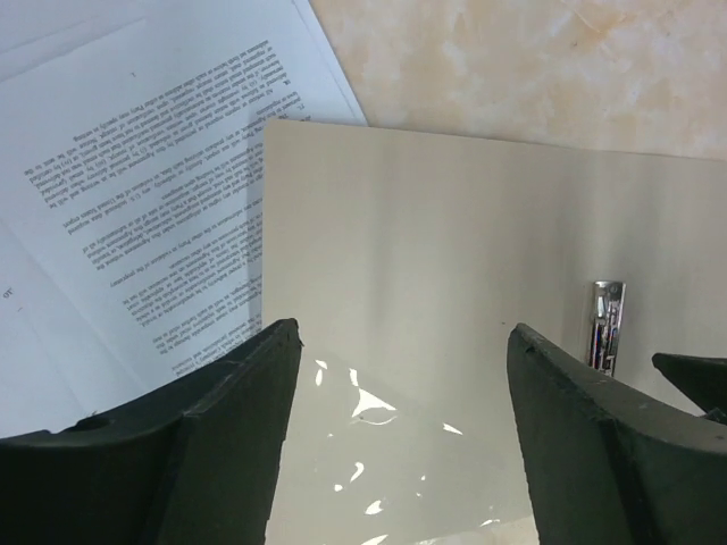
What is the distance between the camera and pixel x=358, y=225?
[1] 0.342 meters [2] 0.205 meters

1

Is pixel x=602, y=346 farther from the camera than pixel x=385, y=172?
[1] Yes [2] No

1

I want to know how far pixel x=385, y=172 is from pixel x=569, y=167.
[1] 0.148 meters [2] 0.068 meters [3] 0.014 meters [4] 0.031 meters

1

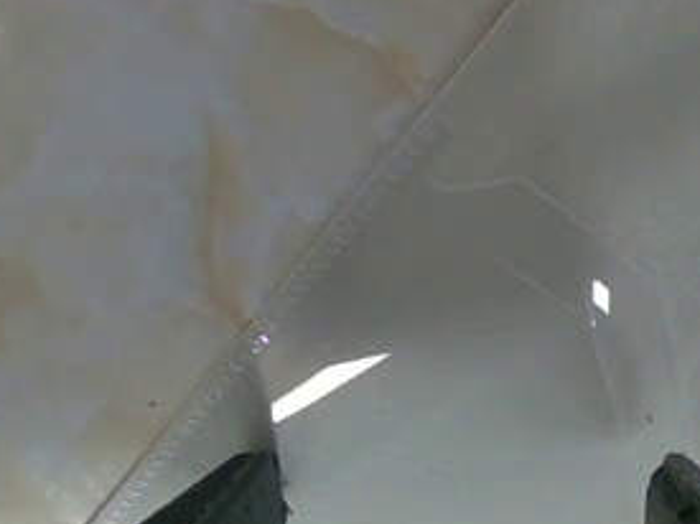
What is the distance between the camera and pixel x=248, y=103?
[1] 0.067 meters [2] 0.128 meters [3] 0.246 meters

2

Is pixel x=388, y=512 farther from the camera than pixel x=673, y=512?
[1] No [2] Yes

2

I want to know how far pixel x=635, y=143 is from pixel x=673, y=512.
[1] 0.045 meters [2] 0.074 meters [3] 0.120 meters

1

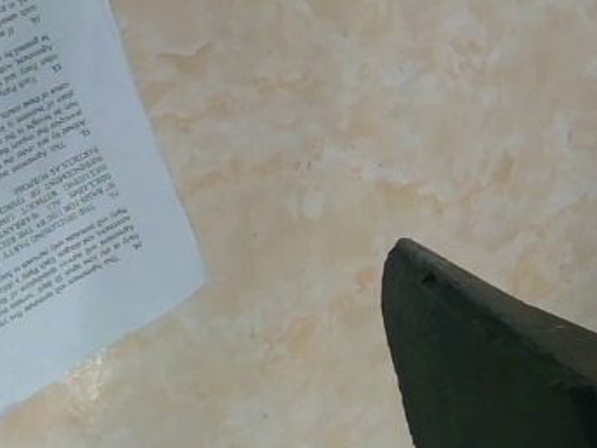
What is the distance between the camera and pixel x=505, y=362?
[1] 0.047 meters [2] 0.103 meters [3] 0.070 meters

2

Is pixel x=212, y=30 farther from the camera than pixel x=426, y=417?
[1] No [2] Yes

2

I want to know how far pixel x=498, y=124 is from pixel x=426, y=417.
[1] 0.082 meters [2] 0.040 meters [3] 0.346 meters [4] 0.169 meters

3

